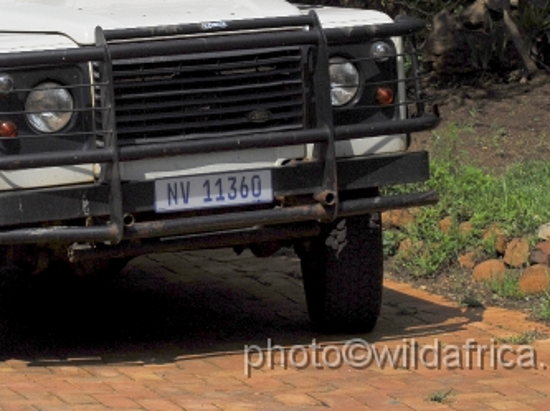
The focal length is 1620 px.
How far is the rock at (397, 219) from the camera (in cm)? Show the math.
Endpoints: (382, 220), (417, 216)
Real size ≈ 18.7 cm
Size in the image = √((417 − 382)² + (220 − 216)²) = 35 px
Depth = focal length × real size ÷ size in the image = 1620 × 18.7 ÷ 35 = 865.5 cm
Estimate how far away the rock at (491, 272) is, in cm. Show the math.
Endpoints: (471, 274), (507, 265)
Real size ≈ 17.4 cm
Size in the image = √((507 − 471)² + (274 − 265)²) = 37 px
Depth = focal length × real size ÷ size in the image = 1620 × 17.4 ÷ 37 = 761.8 cm
